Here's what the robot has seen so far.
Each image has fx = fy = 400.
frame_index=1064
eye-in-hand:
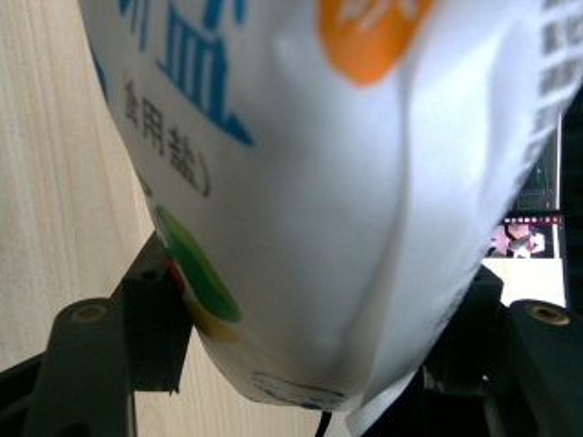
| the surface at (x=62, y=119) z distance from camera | 16.2 cm. |
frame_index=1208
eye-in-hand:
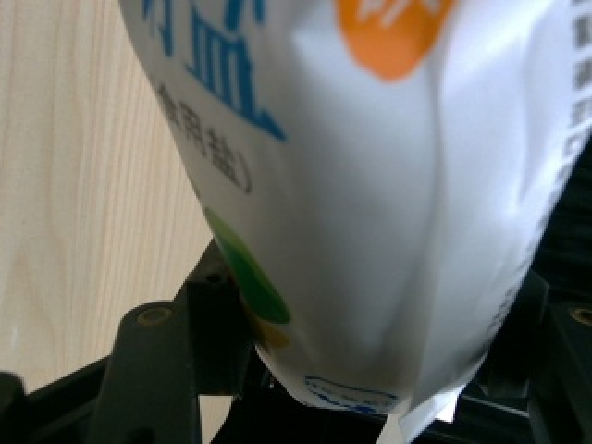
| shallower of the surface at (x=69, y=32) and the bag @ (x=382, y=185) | The bag @ (x=382, y=185). |
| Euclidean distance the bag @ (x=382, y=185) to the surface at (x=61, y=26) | 18.7 cm. |
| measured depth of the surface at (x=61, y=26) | 17.4 cm. |
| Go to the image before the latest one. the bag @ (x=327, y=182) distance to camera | 4.5 cm. |
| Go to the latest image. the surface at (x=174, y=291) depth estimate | 32.2 cm. |
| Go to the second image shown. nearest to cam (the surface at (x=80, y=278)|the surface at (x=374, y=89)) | The surface at (x=374, y=89). |
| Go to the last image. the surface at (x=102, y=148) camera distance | 21.3 cm. |
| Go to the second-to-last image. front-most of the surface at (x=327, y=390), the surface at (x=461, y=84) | The surface at (x=461, y=84). |
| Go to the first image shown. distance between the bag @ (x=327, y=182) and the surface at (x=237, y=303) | 2.7 cm. |
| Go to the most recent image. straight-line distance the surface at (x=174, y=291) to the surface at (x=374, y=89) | 30.9 cm. |
